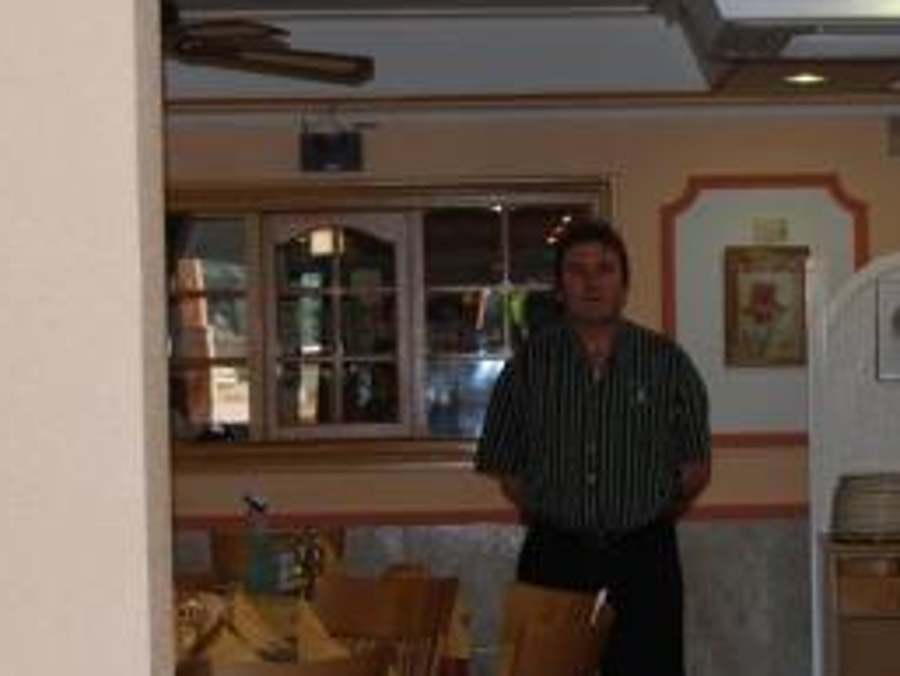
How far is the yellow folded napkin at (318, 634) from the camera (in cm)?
533.6
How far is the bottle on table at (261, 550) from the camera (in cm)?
710.5
